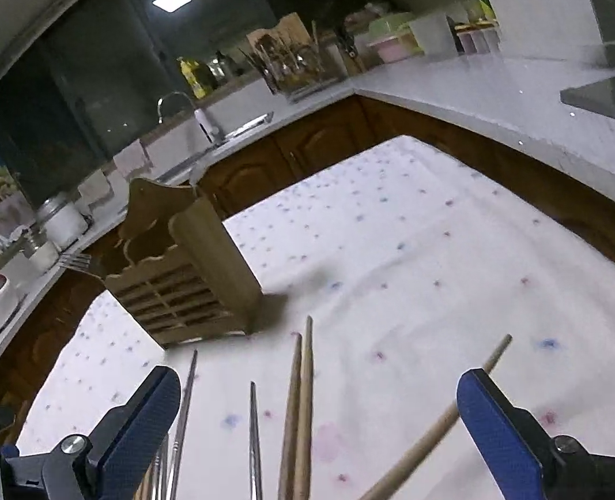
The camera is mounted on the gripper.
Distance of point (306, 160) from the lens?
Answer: 135.4 cm.
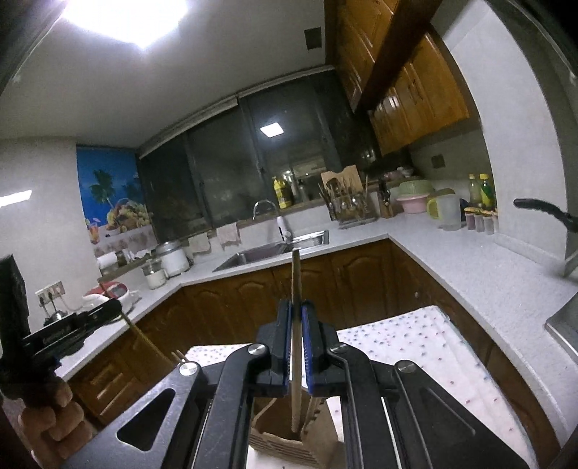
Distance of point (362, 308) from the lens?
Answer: 129.8 cm.
